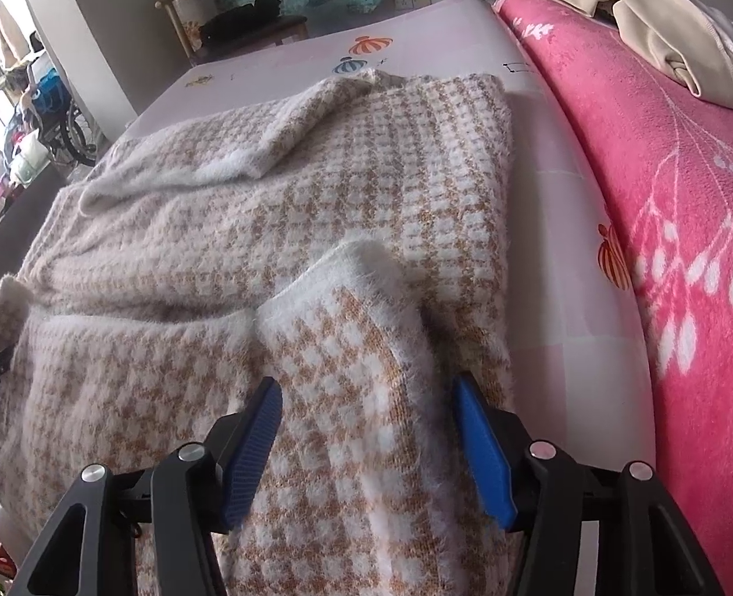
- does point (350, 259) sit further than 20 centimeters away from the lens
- no
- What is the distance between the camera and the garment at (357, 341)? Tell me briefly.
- Around 11.9 centimeters.
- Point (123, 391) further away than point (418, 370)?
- yes
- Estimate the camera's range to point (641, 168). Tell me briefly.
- About 15.5 centimeters.
